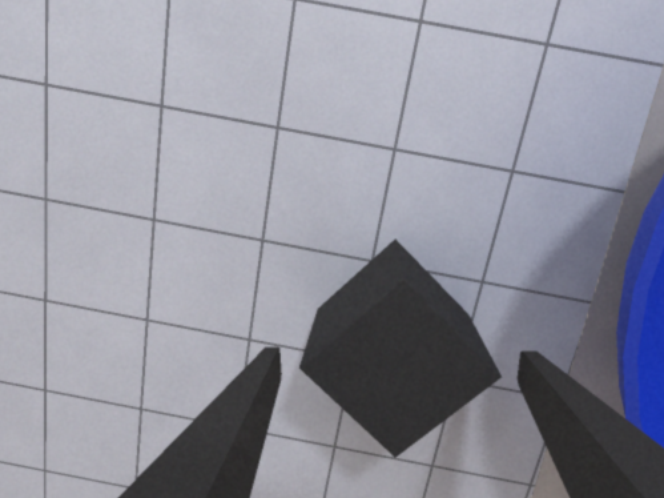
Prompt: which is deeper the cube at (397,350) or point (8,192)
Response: point (8,192)

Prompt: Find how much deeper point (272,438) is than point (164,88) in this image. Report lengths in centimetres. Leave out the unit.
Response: 3.4

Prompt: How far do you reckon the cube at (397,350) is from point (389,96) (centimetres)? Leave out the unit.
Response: 7.6

